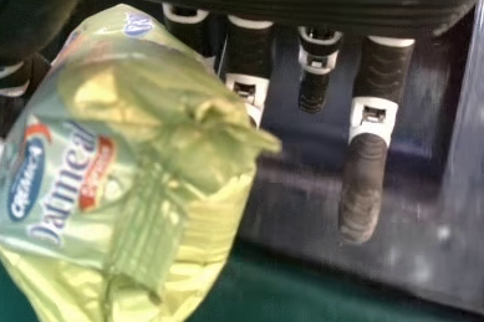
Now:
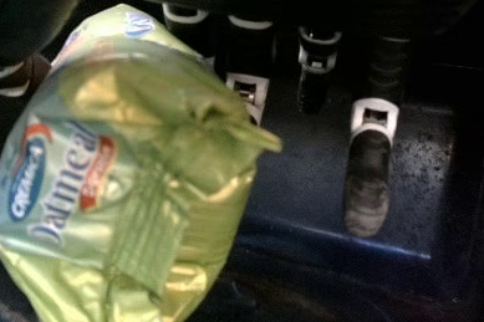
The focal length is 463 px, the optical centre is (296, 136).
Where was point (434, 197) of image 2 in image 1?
[434, 107]
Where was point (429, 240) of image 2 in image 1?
[430, 138]
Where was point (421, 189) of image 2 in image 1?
[424, 102]
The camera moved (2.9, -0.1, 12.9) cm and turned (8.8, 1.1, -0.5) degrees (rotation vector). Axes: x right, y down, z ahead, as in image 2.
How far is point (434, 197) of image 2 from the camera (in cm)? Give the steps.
In image 1: (434, 107)
Lens distortion: small
Without the rotation = (434, 107) rotated by (-8.8, -1.1, 0.5) degrees = (425, 179)
Disparity in y = 179 - 197 = -18 px
Pixels from centre = 179 - 136 = 43 px
Depth = (focal length * move down - pixels from centre * move ahead) / disparity = (463 * (-0.1) - 43 * 12.9) / (-18) = (-46.3 - 554.7) / (-18) = -601 / (-18) = 33.4 cm
